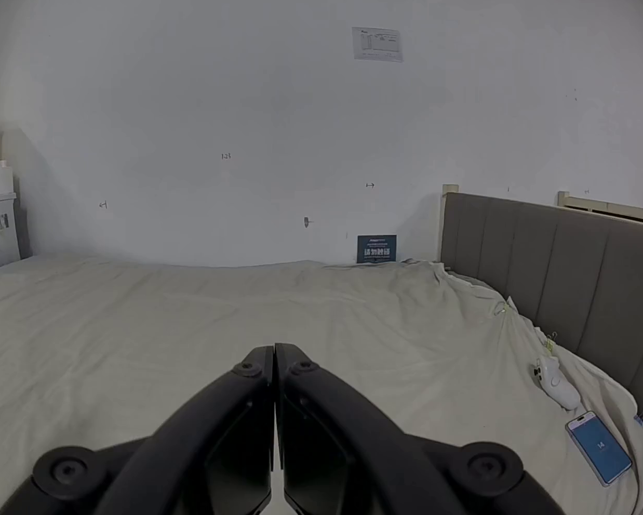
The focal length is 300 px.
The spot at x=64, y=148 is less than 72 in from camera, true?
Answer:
yes
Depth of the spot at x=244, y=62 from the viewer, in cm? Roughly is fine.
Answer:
102 cm
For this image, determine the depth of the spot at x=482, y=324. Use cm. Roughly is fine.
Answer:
66 cm
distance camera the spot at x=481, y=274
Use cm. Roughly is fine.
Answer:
87 cm
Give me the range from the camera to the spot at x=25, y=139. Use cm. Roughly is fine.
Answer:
96 cm
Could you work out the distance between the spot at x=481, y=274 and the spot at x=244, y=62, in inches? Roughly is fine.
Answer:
48 in
